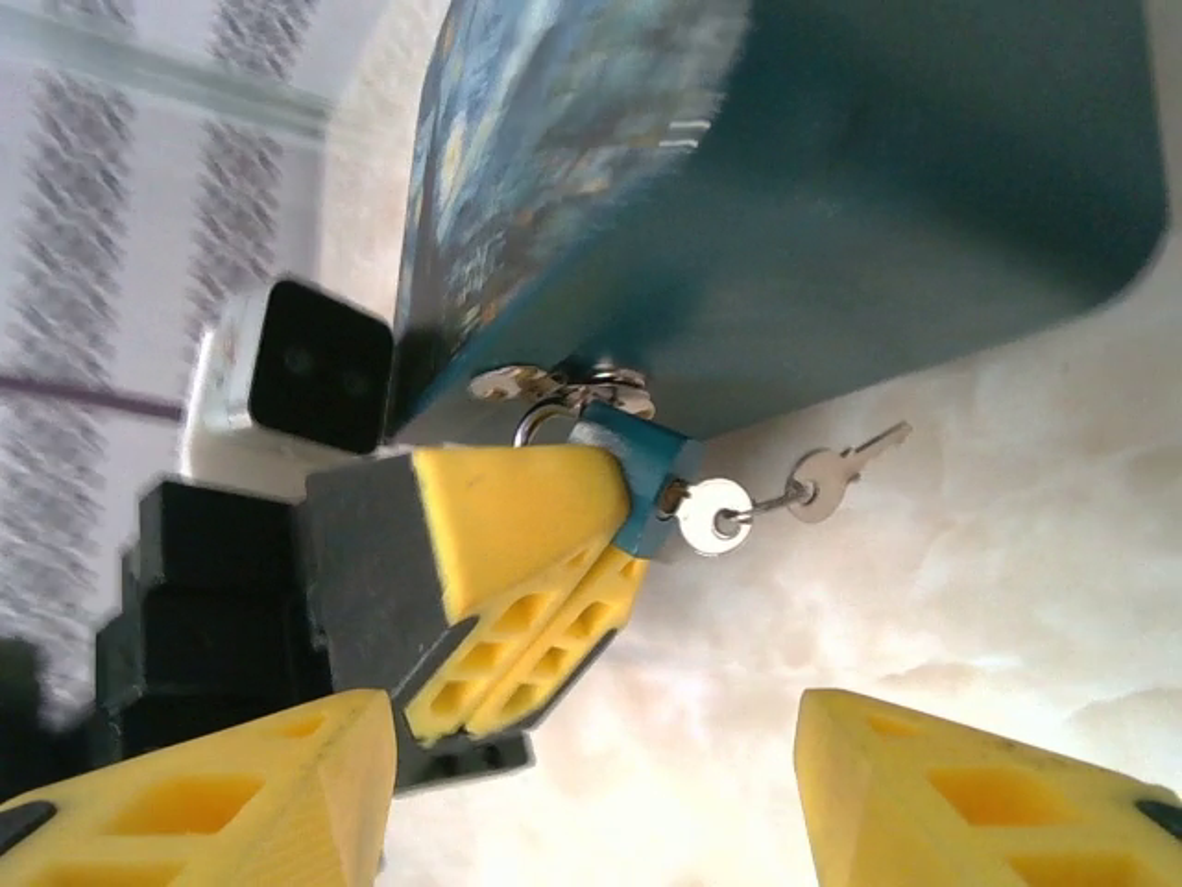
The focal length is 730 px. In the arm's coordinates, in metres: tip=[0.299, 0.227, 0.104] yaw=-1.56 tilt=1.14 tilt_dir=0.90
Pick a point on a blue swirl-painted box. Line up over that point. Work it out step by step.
Blue swirl-painted box: at (887, 167)
Where the gripper would land: (1004, 669)
Gap right in the image ≈ 0.037 m, ignoring height (the point only appears left of the landing spot because of the viewpoint)
Gap up in the image ≈ 0.064 m
Image right, in the arm's axes = (cos(yaw), sin(yaw)) = (cos(-1.56), sin(-1.56)) = (0.011, -1.000)
Image up, in the arm's axes = (-sin(yaw), cos(yaw)) = (1.000, 0.011)
Move = gap right × image right + gap up × image up = 0.037 × (0.011, -1.000) + 0.064 × (1.000, 0.011) = (0.064, -0.036) m
New position = tip + move = (0.299, 0.227) + (0.064, -0.036) = (0.363, 0.191) m
Length of the move = √(0.064² + (-0.036)²) = 0.073 m
Already lined up (within 0.02 m)? 0.073 ≥ 0.02, so no
